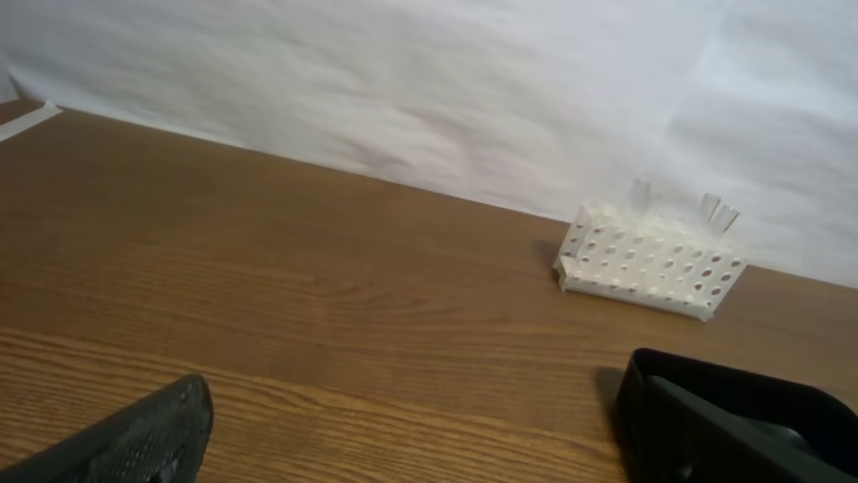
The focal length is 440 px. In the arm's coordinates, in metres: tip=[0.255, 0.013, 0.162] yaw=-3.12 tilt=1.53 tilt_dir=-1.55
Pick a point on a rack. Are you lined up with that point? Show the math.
Rack: pixel (649, 262)
Spot straight below the gripper: below the image
Error right in the image ≈ 0.261 m
Error up in the image ≈ 0.331 m
Image right, in the arm's axes = (cos(yaw), sin(yaw)) = (cos(-3.12), sin(-3.12)) = (-1.000, -0.022)
Image up, in the arm's axes = (-sin(yaw), cos(yaw)) = (0.022, -1.000)
Move = error right × image right + error up × image up = 0.261 × (-1.000, -0.022) + 0.331 × (0.022, -1.000) = (-0.254, -0.337) m
Target = tip + move = (0.255, 0.013) + (-0.254, -0.337) = (0.001, -0.324) m
Length of the move = √((-0.254)² + (-0.337)²) = 0.422 m
Lined up (within 0.02 m)? 0.422 ≥ 0.02, so no
